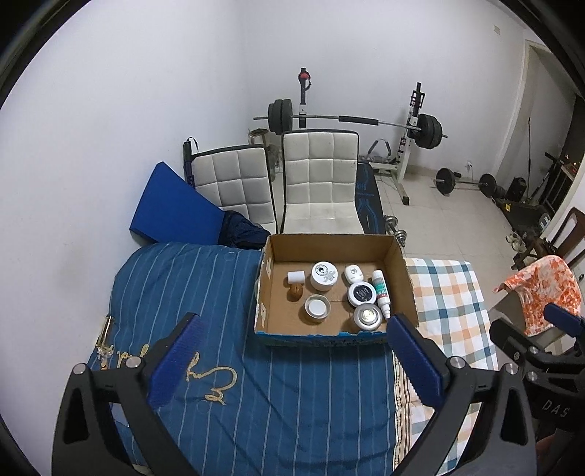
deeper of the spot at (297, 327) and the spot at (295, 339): the spot at (297, 327)
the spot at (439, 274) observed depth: 22.6 inches
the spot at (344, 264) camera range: 24.2 inches
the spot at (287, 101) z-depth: 59.0 inches
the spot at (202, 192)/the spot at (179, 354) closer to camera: the spot at (179, 354)
